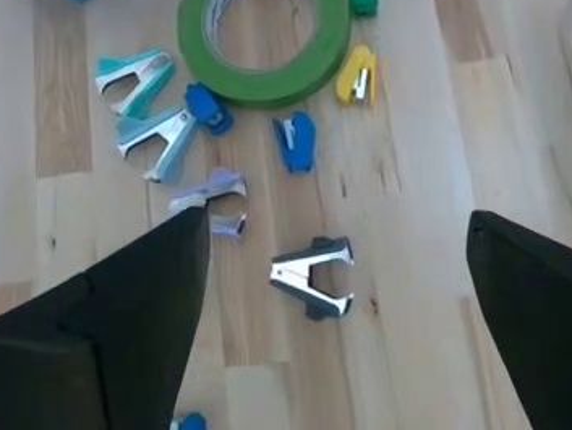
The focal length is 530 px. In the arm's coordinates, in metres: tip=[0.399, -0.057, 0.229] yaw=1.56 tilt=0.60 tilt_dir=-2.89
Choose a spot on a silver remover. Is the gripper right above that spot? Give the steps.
Silver remover: pixel (303, 276)
Spot straight below the gripper: (374, 251)
Gap right in the picture ~ -0.044 m
Gap up in the picture ~ -0.015 m
Picture right, in the arm's axes = (cos(yaw), sin(yaw)) = (cos(1.56), sin(1.56)) = (0.011, 1.000)
Picture up, in the arm's axes = (-sin(yaw), cos(yaw)) = (-1.000, 0.011)
Move = gap right * picture right + gap up * picture up = -0.044 * (0.011, 1.000) + (-0.015) * (-1.000, 0.011) = (0.015, -0.044) m
New position = tip + move = (0.399, -0.057) + (0.015, -0.044) = (0.414, -0.101) m
Distance to move = sqrt(0.015**2 + (-0.044)**2) = 0.046 m
Lined up (within 0.02 m)? 0.046 >= 0.02, so no
